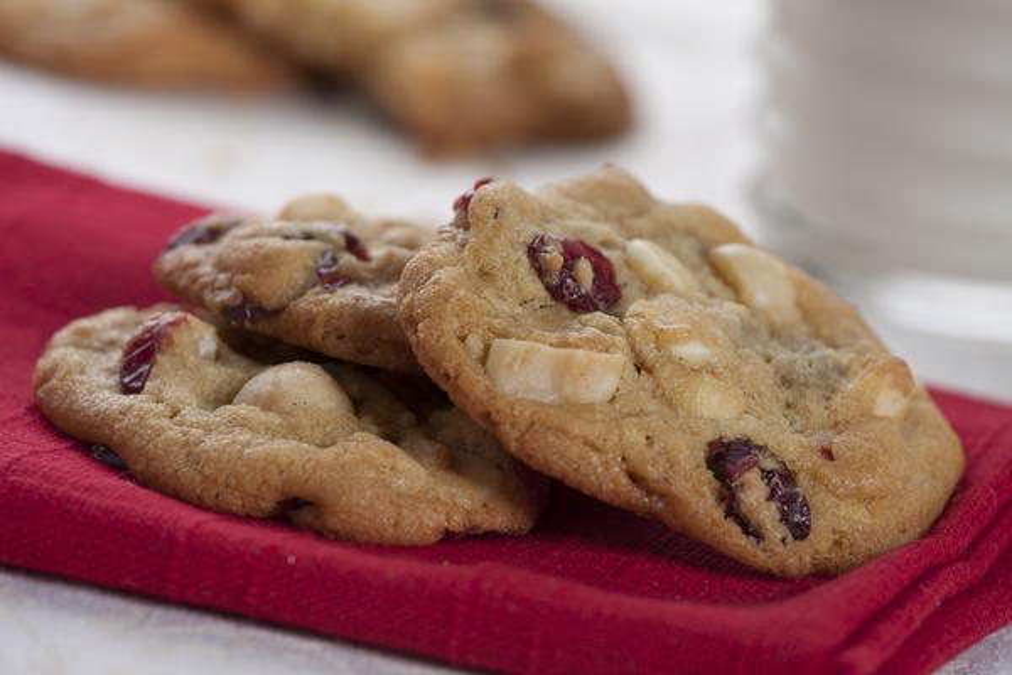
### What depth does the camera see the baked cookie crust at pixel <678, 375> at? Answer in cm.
26.8 centimeters.

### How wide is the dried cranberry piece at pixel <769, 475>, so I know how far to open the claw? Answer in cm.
0.9 centimeters.

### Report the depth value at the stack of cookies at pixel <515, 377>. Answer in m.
0.258 meters.

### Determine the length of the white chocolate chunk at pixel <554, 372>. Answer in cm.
1.6 centimeters.

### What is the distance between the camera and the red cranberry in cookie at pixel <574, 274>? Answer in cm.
27.3 centimeters.

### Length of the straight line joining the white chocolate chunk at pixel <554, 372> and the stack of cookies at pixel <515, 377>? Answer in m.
0.005 meters.

